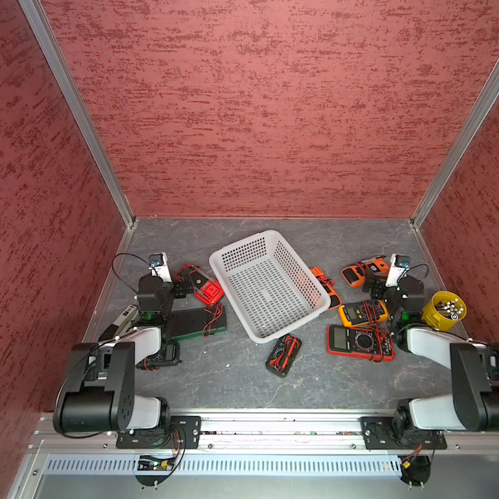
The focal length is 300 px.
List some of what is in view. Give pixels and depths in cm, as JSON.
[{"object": "green multimeter face down", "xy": [185, 323], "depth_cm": 91.5}, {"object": "small black multimeter", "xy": [171, 354], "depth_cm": 84.4}, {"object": "black multimeter with red leads", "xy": [279, 362], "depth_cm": 82.2}]
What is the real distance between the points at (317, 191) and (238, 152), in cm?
34.0
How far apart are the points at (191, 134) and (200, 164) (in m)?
0.115
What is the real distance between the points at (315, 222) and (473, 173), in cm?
54.5
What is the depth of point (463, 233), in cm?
100.0
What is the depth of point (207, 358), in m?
0.875
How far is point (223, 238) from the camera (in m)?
1.173
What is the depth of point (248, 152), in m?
1.032
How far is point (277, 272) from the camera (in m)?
1.055
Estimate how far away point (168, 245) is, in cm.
114.7
